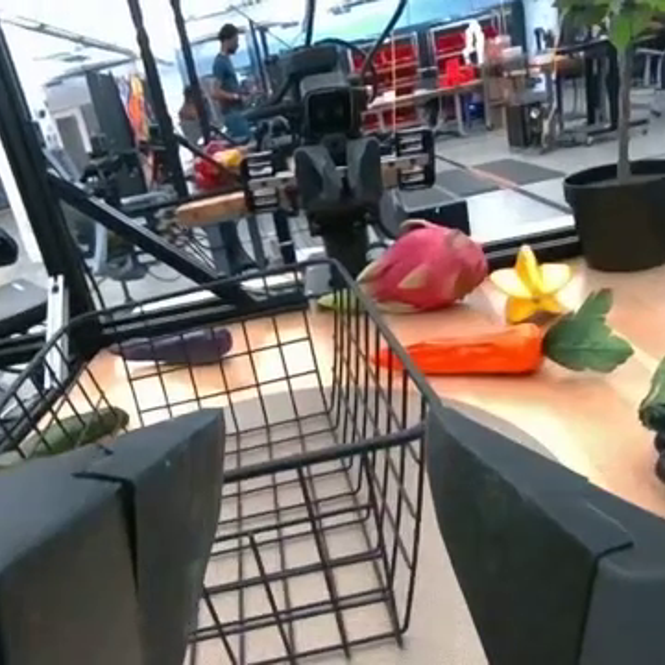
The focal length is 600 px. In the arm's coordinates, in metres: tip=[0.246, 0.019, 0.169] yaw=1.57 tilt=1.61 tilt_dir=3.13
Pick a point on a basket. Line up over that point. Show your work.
Basket: pixel (270, 608)
Where the gripper would land: below the picture
Offset right in the picture ≈ -0.055 m
Offset up in the picture ≈ 0.160 m
Picture right, in the arm's axes = (cos(yaw), sin(yaw)) = (cos(1.57), sin(1.57)) = (0.001, 1.000)
Picture up, in the arm's axes = (-sin(yaw), cos(yaw)) = (-1.000, 0.001)
Move = offset right × picture right + offset up × picture up = -0.055 × (0.001, 1.000) + 0.160 × (-1.000, 0.001) = (-0.160, -0.055) m
New position = tip + move = (0.246, 0.019) + (-0.160, -0.055) = (0.086, -0.036) m
Length of the move = √((-0.160)² + (-0.055)²) = 0.169 m
Lined up before the move (within 0.02 m)? 0.169 ≥ 0.02, so no
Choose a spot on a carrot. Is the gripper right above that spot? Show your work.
Carrot: pixel (505, 351)
Where the gripper would land: below the picture
Offset right in the picture ≈ 0.148 m
Offset up in the picture ≈ 0.364 m
Picture right, in the arm's axes = (cos(yaw), sin(yaw)) = (cos(1.57), sin(1.57)) = (0.001, 1.000)
Picture up, in the arm's axes = (-sin(yaw), cos(yaw)) = (-1.000, 0.001)
Move = offset right × picture right + offset up × picture up = 0.148 × (0.001, 1.000) + 0.364 × (-1.000, 0.001) = (-0.364, 0.148) m
New position = tip + move = (0.246, 0.019) + (-0.364, 0.148) = (-0.118, 0.167) m
Length of the move = √((-0.364)² + 0.148²) = 0.393 m
Lined up (within 0.02 m)? 0.393 ≥ 0.02, so no
